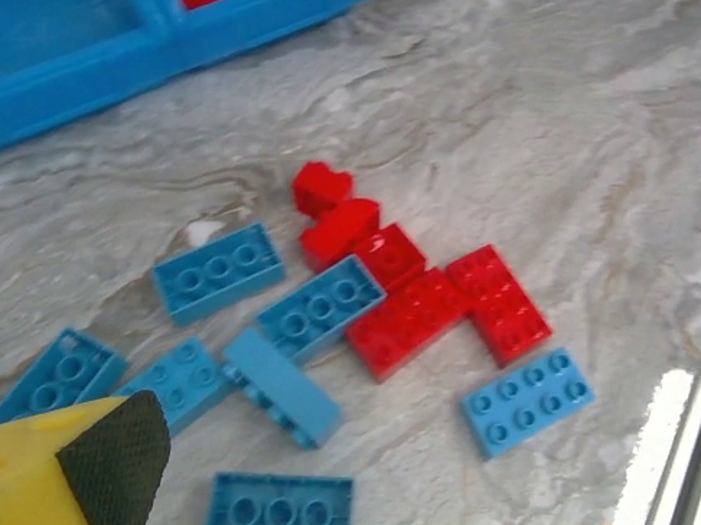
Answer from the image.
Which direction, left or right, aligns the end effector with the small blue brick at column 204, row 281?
Left.
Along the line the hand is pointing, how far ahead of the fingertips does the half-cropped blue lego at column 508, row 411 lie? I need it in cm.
14.8 centimeters.
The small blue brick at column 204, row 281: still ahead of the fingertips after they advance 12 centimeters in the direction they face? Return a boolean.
True
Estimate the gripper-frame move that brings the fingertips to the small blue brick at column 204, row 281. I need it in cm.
Left 12.4 centimeters, down 9.0 centimeters, forward 19.0 centimeters.
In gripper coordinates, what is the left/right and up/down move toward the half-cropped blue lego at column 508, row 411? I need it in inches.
Right 1.5 inches, down 5.5 inches.
